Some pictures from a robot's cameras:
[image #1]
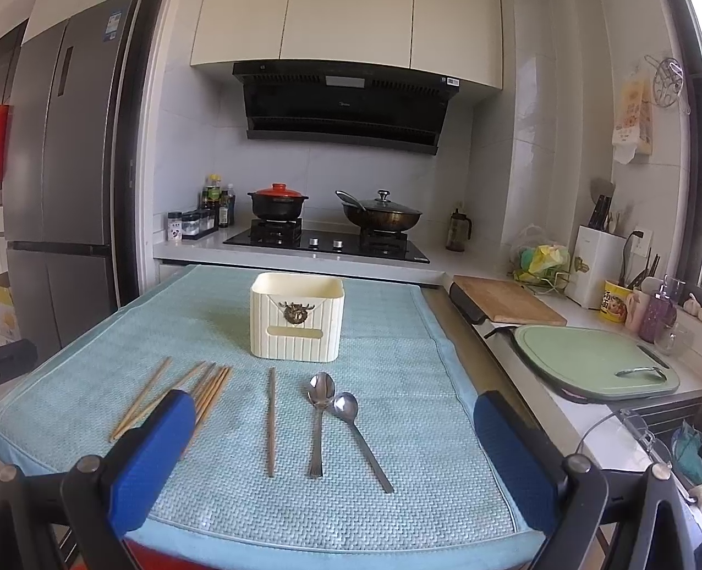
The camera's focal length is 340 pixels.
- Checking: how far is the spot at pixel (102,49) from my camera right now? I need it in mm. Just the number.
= 779
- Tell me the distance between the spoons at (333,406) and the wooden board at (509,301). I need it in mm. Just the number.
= 559
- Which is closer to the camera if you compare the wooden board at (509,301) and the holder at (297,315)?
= holder
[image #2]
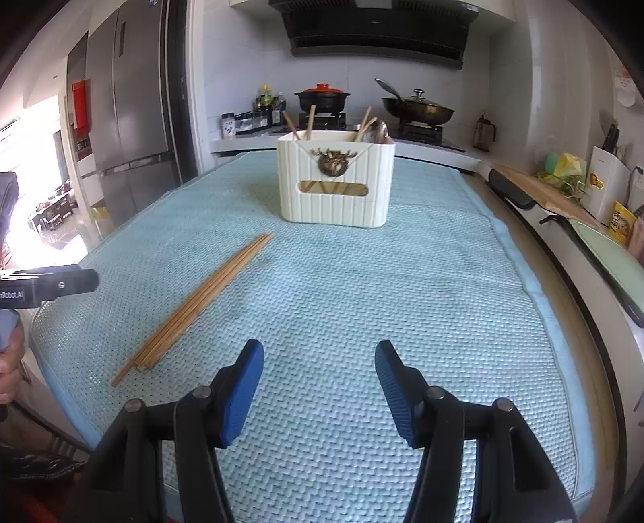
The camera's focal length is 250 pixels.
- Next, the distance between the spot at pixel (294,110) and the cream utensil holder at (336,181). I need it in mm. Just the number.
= 1204
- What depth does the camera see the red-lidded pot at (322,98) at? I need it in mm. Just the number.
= 845
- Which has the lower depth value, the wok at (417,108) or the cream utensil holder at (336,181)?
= cream utensil holder
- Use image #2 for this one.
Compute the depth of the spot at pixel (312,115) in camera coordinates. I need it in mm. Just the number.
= 373
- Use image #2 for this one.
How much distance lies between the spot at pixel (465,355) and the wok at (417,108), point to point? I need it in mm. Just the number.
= 936
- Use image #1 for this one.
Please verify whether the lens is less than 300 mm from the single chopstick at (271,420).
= no
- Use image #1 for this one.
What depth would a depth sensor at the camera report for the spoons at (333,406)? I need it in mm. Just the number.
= 463
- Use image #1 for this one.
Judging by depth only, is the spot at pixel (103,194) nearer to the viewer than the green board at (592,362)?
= no
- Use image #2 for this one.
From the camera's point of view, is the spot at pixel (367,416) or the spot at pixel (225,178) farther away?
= spot at pixel (225,178)
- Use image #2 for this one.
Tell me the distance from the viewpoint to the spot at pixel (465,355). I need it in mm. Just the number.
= 184
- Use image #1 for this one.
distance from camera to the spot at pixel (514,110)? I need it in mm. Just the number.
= 1018
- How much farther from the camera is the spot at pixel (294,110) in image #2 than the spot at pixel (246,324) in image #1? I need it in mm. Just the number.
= 459
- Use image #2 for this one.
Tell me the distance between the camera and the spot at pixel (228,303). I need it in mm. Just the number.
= 237
